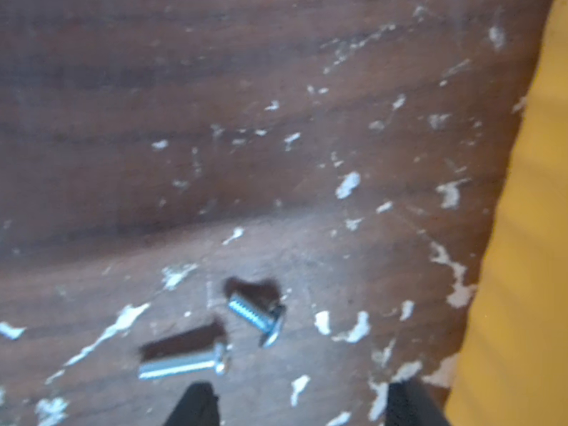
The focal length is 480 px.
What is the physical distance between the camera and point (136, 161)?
12.0 centimetres

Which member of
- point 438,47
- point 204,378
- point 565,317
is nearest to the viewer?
point 565,317

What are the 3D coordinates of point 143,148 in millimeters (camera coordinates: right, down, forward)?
(-35, -16, 119)

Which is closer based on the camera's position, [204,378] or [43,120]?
[43,120]

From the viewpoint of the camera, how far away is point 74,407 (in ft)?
0.459

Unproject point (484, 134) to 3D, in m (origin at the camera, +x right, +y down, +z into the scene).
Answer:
(0.058, -0.022, 0.135)

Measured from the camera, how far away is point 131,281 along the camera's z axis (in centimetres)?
13.1

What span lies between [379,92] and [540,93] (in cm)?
4.2

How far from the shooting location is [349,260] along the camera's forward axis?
0.141 meters

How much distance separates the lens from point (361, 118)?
12.7 cm

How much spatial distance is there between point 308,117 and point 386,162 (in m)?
0.026

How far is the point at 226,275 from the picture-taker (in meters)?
0.135

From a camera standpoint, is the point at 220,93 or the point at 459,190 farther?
the point at 459,190

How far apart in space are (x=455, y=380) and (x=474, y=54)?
0.091 meters

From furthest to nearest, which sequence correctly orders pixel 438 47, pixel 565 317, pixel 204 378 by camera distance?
pixel 204 378, pixel 438 47, pixel 565 317

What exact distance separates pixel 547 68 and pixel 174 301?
4.48 inches

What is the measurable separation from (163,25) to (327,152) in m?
0.051

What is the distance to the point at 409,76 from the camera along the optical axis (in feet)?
0.411

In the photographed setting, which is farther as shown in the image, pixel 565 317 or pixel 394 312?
pixel 394 312

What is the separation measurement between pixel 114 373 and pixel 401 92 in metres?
0.105

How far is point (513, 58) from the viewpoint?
0.424ft

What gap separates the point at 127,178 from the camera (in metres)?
0.121

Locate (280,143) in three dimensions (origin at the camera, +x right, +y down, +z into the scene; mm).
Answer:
(-1, -18, 125)
